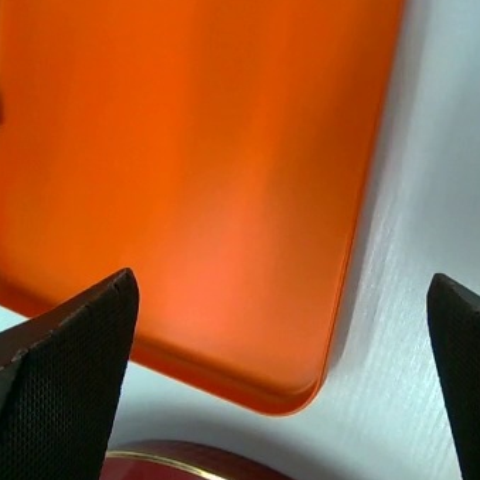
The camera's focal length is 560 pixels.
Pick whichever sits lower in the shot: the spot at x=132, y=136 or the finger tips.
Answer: The finger tips.
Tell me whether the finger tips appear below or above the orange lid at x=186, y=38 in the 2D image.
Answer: Below.
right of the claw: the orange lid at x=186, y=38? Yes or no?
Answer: No.
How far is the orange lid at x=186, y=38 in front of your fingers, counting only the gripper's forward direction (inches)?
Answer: 4.4
